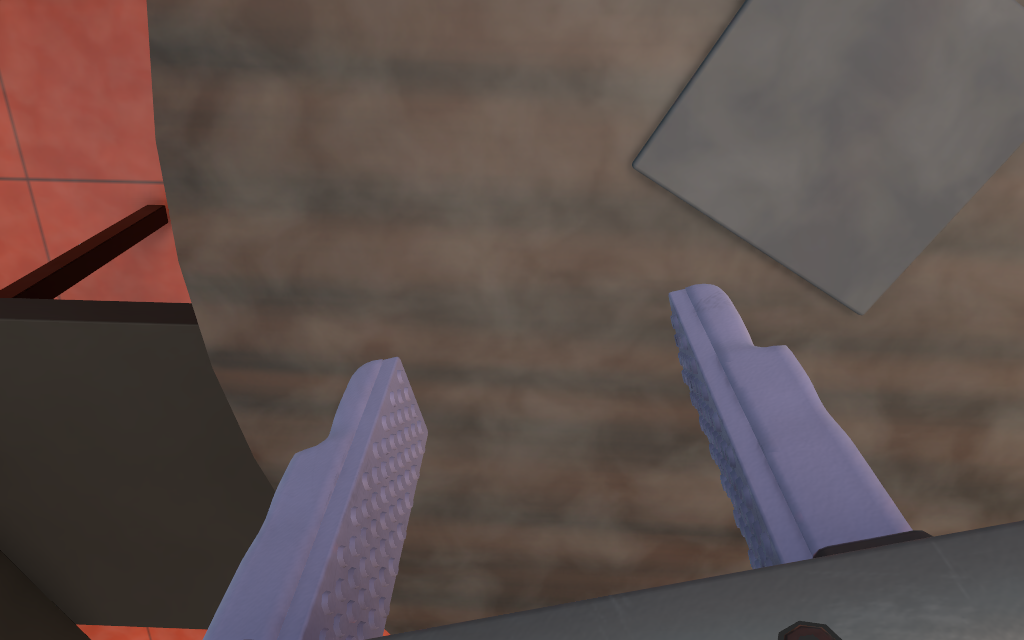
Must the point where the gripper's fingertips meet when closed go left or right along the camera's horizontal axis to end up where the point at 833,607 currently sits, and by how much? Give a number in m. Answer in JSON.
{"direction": "right", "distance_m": 0.019}

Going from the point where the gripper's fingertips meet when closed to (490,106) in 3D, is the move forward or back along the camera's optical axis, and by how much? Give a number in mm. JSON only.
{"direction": "forward", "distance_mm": 178}

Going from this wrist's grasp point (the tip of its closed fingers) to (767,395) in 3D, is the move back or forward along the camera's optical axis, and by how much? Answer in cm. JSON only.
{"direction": "back", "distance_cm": 4.8}

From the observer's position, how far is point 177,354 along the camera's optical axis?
70.6cm

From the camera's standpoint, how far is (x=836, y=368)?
38.1cm

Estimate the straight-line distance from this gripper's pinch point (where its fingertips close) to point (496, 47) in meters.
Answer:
0.21

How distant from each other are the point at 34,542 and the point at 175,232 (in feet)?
2.13

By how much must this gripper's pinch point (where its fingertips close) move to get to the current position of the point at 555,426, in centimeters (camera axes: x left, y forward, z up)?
(-1.8, 24.9, -4.9)

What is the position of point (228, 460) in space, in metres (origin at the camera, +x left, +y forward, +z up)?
(0.293, 0.757, -0.145)

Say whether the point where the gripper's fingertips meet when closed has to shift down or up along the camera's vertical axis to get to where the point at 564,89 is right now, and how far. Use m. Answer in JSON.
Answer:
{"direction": "up", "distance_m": 0.112}

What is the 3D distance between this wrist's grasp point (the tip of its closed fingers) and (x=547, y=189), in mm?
206

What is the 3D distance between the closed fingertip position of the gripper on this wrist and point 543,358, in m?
0.23

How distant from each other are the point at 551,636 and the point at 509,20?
297 millimetres

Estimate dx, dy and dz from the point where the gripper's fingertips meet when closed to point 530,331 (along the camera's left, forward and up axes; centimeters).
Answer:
(-0.3, 22.5, 0.3)

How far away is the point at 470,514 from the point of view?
1.408 feet

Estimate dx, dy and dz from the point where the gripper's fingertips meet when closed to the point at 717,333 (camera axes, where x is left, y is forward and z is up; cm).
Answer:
(-2.8, -2.9, 0.7)

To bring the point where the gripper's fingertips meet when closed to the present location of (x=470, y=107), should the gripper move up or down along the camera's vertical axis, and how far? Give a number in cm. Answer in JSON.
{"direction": "up", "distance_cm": 10.5}

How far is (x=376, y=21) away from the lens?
31.7cm

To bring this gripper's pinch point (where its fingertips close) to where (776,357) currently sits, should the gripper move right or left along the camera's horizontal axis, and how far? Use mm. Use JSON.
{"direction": "right", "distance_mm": 34}

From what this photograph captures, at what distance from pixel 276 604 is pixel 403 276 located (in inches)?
11.08
